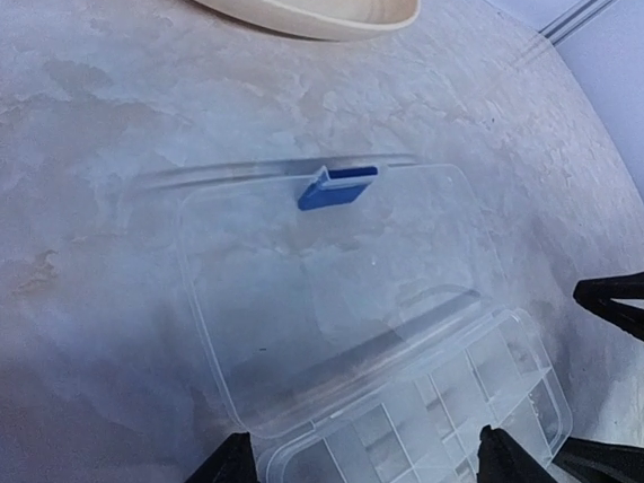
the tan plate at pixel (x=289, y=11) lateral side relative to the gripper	left
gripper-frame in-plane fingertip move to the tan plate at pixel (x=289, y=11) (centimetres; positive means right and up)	[-3.0, 11.4]
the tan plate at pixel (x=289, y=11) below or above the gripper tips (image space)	above
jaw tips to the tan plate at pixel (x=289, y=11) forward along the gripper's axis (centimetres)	10.5
